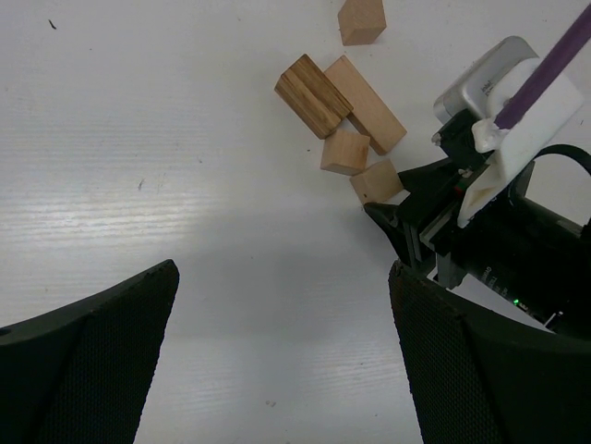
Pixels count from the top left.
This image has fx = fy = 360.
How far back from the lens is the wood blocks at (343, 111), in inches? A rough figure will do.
12 in
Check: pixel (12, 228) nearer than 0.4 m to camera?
yes
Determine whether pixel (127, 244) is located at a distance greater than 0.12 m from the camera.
yes
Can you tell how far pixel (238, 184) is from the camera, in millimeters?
304 mm
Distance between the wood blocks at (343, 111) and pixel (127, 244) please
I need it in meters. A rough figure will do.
0.20 m
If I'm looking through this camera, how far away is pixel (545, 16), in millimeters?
385 mm
